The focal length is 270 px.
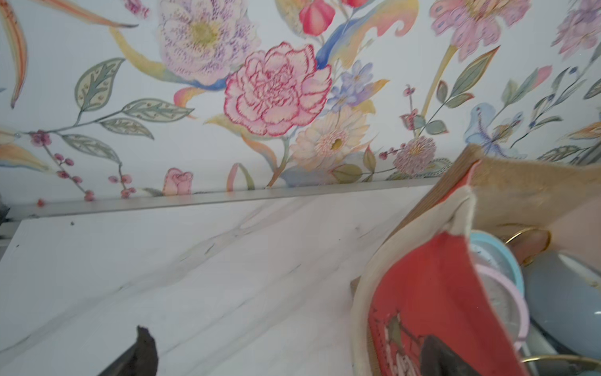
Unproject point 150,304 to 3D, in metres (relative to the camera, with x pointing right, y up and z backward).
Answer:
(-0.189, -0.137, -0.322)

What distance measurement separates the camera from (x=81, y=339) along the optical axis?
28.7 centimetres

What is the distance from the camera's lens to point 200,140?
1.334 ft

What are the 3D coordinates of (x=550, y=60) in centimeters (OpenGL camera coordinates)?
(41.4, 19.6, -46.9)

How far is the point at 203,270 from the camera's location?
35.9 cm

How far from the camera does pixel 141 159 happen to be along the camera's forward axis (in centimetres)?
40.5

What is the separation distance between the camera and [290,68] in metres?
0.371

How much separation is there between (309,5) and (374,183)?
0.324 meters

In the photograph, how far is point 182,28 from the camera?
310mm

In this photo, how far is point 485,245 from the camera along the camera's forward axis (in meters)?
0.249

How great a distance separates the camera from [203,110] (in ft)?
1.244

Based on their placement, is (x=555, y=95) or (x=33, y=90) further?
(x=555, y=95)

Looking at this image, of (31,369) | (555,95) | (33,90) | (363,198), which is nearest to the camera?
(31,369)

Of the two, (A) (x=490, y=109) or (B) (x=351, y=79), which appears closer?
(B) (x=351, y=79)

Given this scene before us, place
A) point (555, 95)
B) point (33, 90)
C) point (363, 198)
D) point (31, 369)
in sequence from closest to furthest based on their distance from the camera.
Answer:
point (31, 369) → point (33, 90) → point (363, 198) → point (555, 95)

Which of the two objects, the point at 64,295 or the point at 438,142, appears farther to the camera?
the point at 438,142

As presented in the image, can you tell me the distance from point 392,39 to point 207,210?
36.0cm

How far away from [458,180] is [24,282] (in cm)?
49.2

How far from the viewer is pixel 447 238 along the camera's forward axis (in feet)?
0.519

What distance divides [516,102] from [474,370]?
593 mm

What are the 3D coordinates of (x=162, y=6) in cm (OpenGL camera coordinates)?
(-15.0, 18.4, -29.3)

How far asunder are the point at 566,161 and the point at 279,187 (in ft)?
2.289

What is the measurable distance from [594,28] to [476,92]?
0.577 ft
